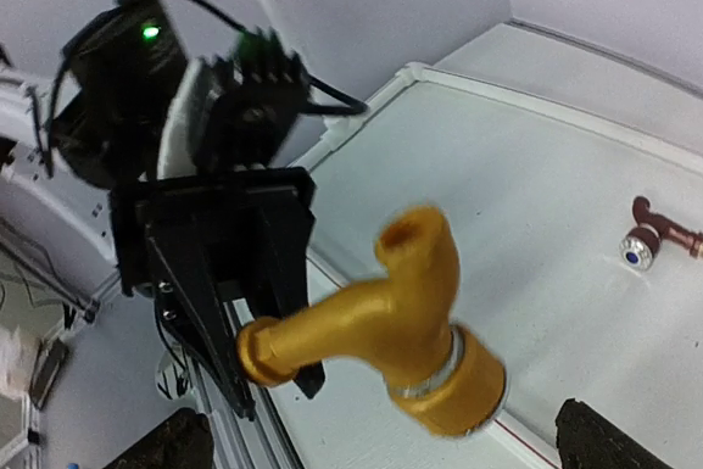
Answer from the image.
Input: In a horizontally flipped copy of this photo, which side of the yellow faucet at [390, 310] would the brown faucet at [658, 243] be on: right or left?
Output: left
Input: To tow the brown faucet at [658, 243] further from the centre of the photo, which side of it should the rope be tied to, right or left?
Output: right
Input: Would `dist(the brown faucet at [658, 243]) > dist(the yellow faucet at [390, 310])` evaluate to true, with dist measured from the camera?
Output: yes
